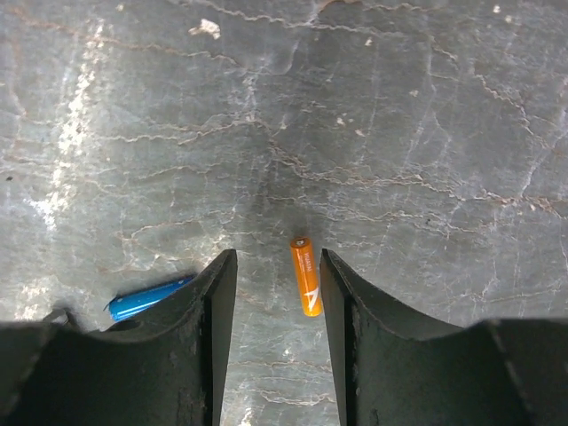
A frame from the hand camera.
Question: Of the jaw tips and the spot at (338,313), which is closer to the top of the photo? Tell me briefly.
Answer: The jaw tips are nearer the top of the photo than the spot at (338,313).

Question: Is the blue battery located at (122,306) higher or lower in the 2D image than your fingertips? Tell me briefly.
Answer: The blue battery located at (122,306) is lower in the 2D image.

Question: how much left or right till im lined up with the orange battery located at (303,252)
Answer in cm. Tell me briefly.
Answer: Approximately 1.2 centimetres to the right.

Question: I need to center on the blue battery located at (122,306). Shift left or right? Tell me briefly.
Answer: Left!

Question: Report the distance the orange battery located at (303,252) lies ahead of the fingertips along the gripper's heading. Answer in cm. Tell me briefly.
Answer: About 1.1 centimetres, forward only.

